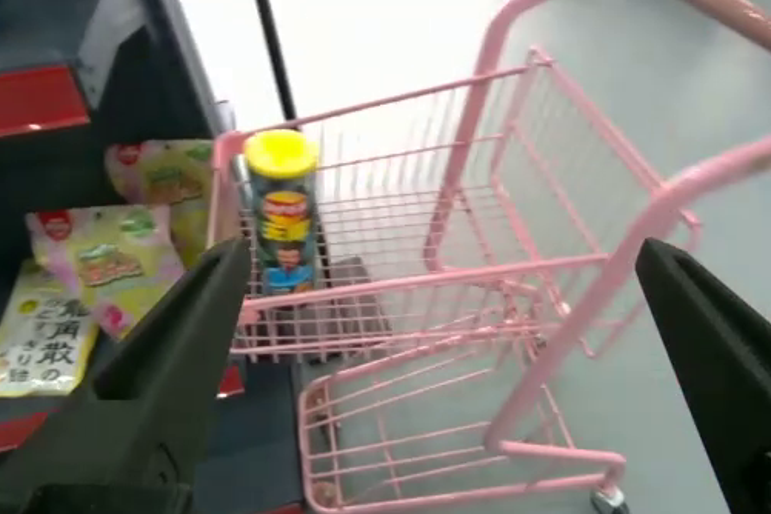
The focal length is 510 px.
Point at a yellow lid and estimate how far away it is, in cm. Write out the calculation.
Pixel: (279, 150)
Opposite edges: (245, 154), (317, 154)
Apparent size = 317 − 245 = 72 px
True size ≈ 6.5 cm
Distance from the camera = focal length × true size ÷ apparent size = 510 × 6.5 ÷ 72 = 46.0 cm
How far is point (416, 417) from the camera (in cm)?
114.4
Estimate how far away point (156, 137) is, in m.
0.71
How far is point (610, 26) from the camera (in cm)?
252.0
